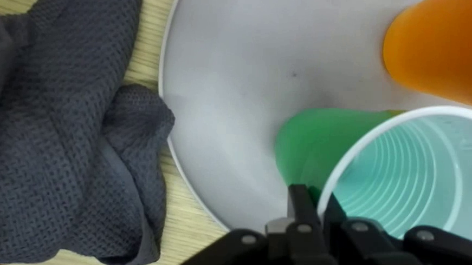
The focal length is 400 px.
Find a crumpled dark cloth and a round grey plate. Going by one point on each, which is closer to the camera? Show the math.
Crumpled dark cloth: pixel (33, 151), depth: about 22.4 cm
Round grey plate: pixel (224, 87), depth: about 26.6 cm
Depths: 22.4 < 26.6
Answer: crumpled dark cloth
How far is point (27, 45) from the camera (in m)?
0.223
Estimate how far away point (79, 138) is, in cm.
22.8
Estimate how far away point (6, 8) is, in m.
0.240
